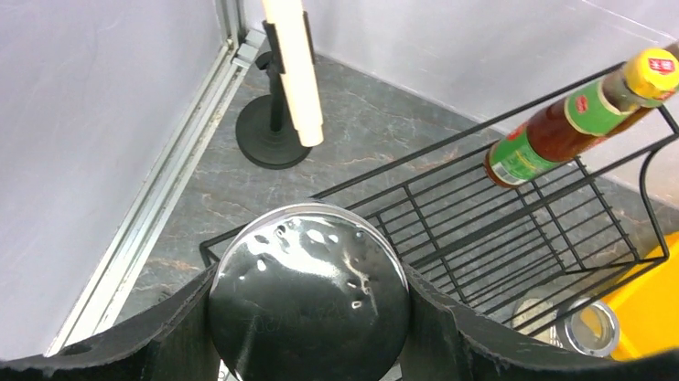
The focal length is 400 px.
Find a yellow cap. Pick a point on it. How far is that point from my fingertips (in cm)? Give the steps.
Where the fingertips would meet: pixel (311, 271), depth ≈ 14.9 cm
Yellow cap: pixel (652, 68), depth ≈ 26.2 cm
Ahead = object depth - fingertip depth = 26.2 - 14.9 = 11.3 cm
Right of the fingertips ≈ 22.7 cm
Down from the fingertips ≈ -12.1 cm
Total distance = √(ahead² + right² + down²) = √(11.3² + 22.7² + (-12.1)²) = 28.1 cm
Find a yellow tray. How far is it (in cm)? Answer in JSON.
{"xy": [654, 305], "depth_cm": 57.1}
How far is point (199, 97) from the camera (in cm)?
60.9
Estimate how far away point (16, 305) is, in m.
0.42
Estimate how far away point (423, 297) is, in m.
0.10
